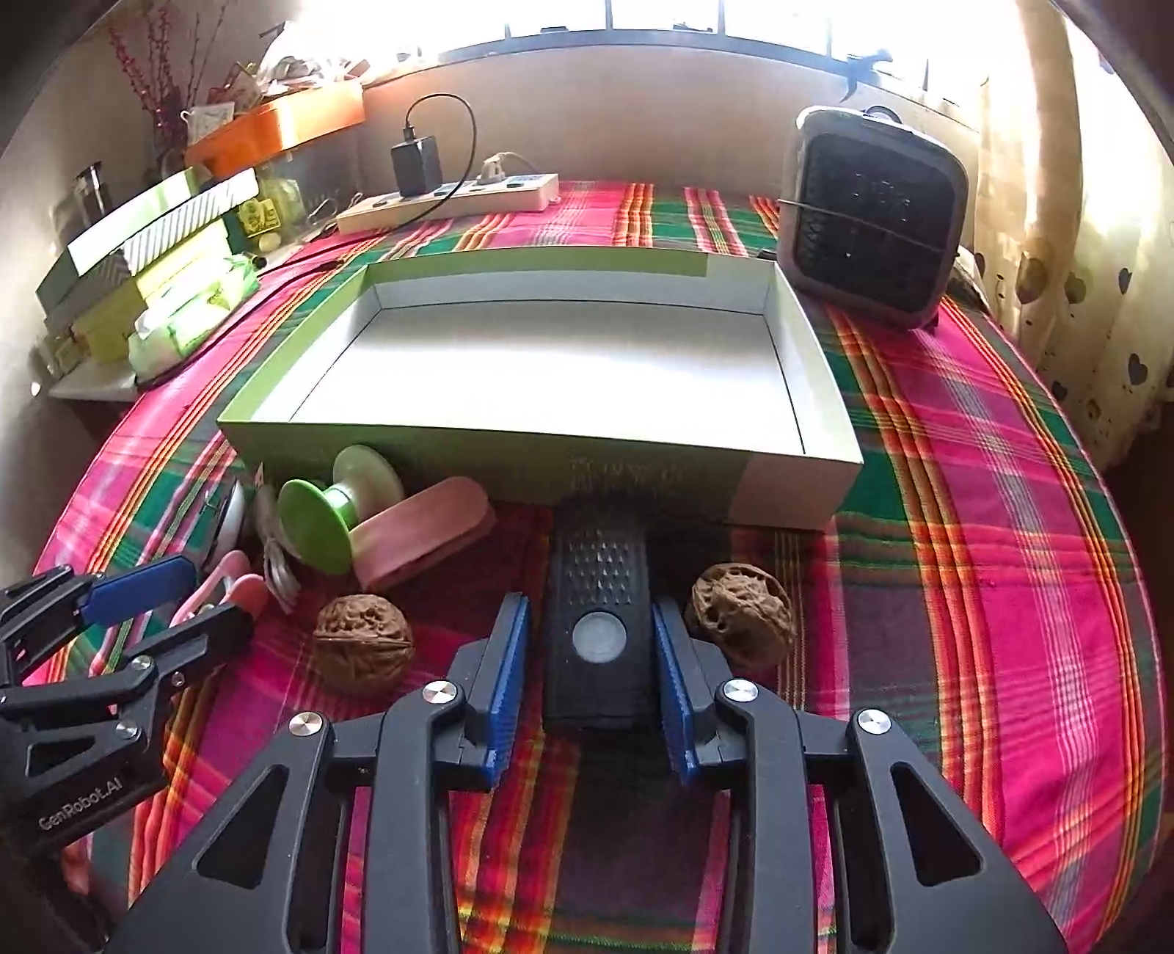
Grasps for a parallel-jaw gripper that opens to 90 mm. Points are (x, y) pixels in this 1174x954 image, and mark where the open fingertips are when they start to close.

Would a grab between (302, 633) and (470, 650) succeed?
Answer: Yes

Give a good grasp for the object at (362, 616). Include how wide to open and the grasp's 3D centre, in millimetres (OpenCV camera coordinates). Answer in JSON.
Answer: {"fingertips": [[304, 647], [460, 654]], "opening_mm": 53, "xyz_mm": [-61, 46, 115]}

